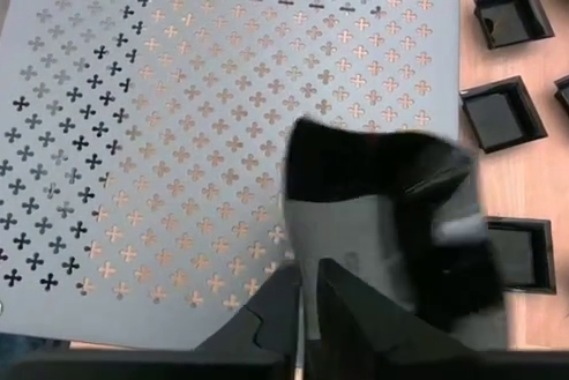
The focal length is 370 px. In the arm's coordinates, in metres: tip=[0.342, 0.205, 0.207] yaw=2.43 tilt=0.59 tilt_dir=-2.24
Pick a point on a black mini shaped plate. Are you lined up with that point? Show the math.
Black mini shaped plate: pixel (499, 107)
Where the gripper would land: (296, 282)
Error right in the image ≈ 0.197 m
Error up in the image ≈ 0.165 m
Image right, in the arm's axes = (cos(yaw), sin(yaw)) = (cos(2.43), sin(2.43)) = (-0.757, 0.653)
Image up, in the arm's axes = (-sin(yaw), cos(yaw)) = (-0.653, -0.757)
Move = error right × image right + error up × image up = 0.197 × (-0.757, 0.653) + 0.165 × (-0.653, -0.757) = (-0.257, 0.004) m
Goal = tip + move = (0.342, 0.205) + (-0.257, 0.004) = (0.085, 0.209) m
Length of the move = √((-0.257)² + 0.004²) = 0.257 m
Lined up (within 0.02 m)? 0.257 ≥ 0.02, so no
